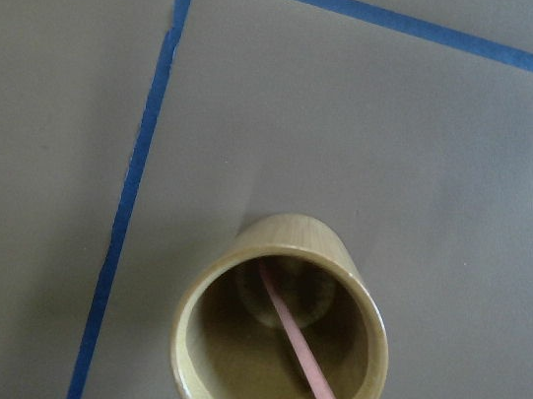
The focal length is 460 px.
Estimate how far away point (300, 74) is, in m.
0.29
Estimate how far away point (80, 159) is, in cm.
29.8
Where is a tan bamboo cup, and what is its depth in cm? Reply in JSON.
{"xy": [240, 380], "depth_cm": 20.9}
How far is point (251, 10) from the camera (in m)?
0.28
